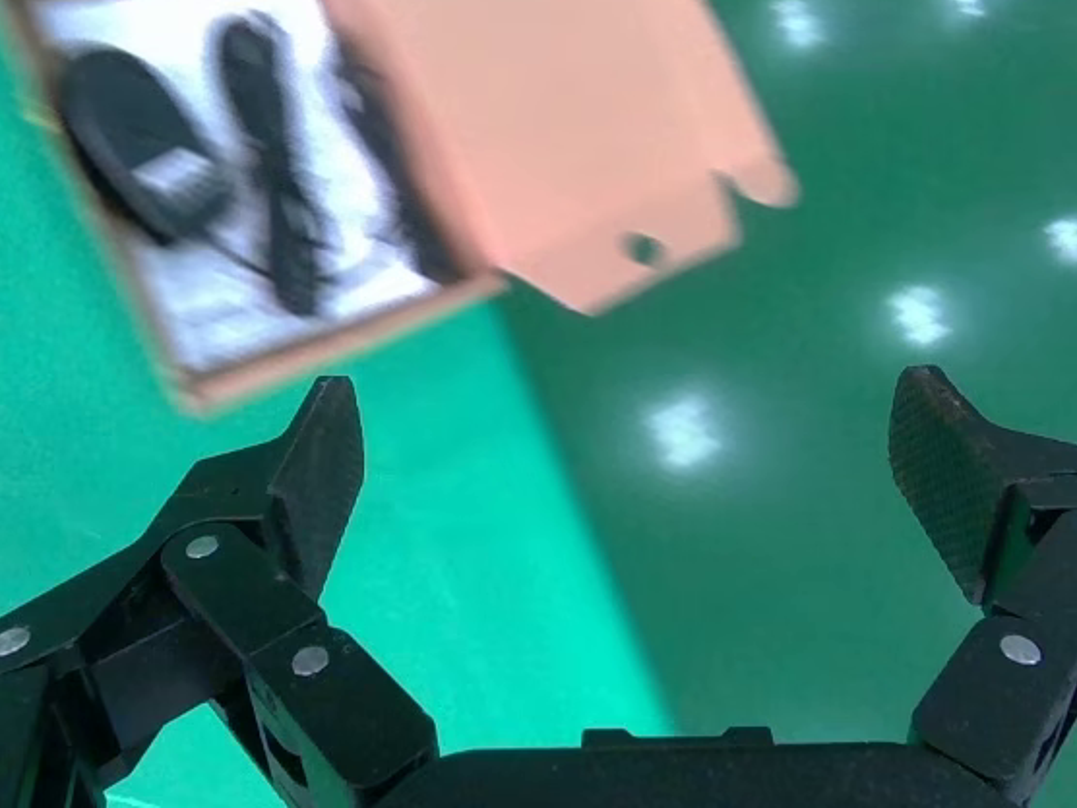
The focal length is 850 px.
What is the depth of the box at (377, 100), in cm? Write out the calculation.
True size ~ 41.0 cm
Endpoints: (69, 177), (714, 18)
Size in pixels = sqrt((714 - 69)**2 + (177 - 18)**2) = 664 px
Distance = focal length * true size / size in pixels = 850 * 41.0 / 664 = 52.5 cm
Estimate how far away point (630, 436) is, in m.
0.57
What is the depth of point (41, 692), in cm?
8.0
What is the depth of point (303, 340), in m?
0.48
